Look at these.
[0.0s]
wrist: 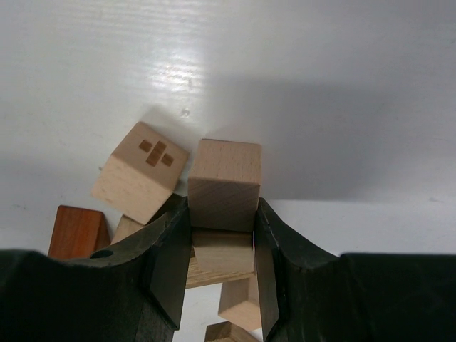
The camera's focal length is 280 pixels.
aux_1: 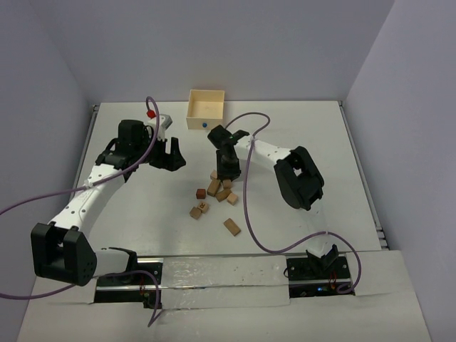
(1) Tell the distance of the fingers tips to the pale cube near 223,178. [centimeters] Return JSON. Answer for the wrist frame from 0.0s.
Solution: {"estimate_cm": 4}
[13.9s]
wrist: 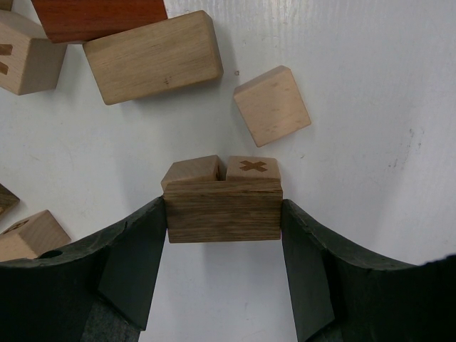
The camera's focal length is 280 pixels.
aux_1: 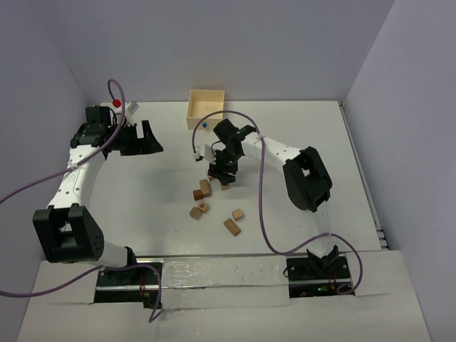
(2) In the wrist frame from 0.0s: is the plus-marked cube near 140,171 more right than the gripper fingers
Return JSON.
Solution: {"estimate": false}
